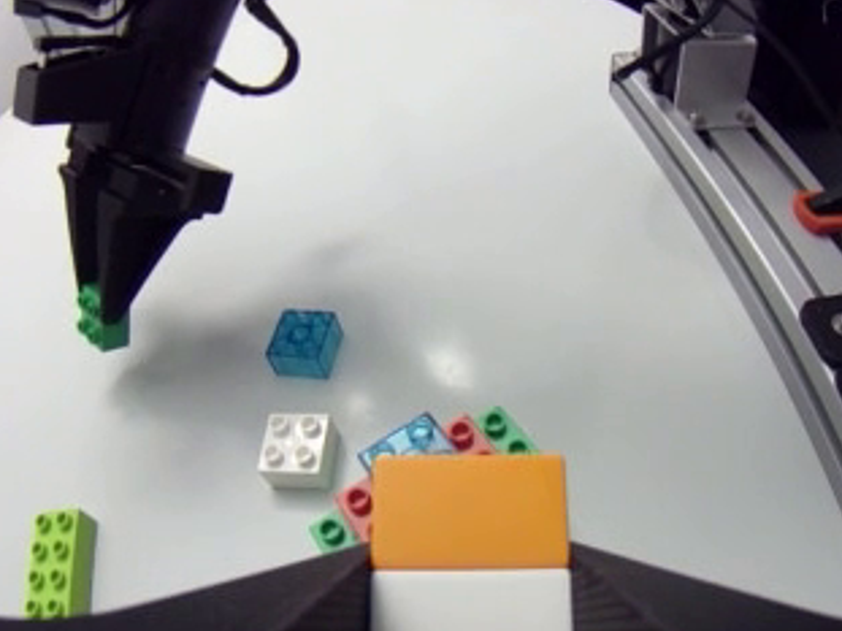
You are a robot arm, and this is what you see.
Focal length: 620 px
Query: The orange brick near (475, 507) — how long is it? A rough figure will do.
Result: 1 in
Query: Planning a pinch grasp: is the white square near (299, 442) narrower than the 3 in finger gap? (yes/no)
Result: yes
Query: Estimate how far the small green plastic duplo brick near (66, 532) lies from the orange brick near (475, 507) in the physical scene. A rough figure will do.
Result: 11 in
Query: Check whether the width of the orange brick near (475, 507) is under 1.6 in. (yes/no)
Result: yes
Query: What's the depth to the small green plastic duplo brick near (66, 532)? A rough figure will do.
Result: 10 in
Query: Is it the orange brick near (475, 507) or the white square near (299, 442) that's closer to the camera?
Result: the orange brick
